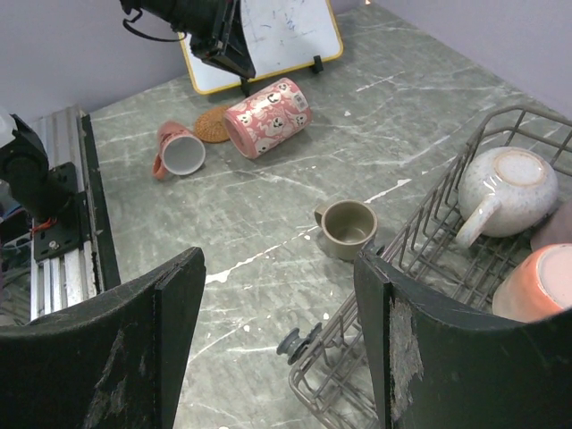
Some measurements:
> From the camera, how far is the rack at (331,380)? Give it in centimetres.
36.9 centimetres
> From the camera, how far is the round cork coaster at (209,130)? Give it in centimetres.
63.3 centimetres
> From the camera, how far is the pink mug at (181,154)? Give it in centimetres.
55.6 centimetres
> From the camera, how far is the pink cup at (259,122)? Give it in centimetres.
52.5 centimetres
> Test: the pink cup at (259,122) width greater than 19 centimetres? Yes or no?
no
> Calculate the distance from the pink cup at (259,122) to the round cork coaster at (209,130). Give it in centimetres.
14.8 centimetres
